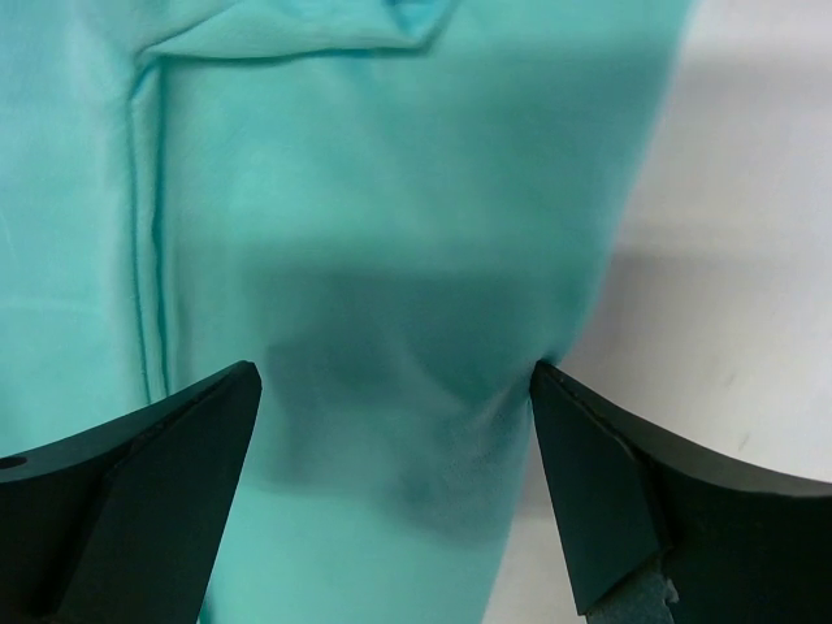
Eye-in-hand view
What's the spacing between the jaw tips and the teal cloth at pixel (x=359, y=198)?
5.2cm.
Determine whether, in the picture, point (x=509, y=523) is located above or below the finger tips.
Below.
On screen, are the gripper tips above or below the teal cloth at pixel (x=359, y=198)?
Below.
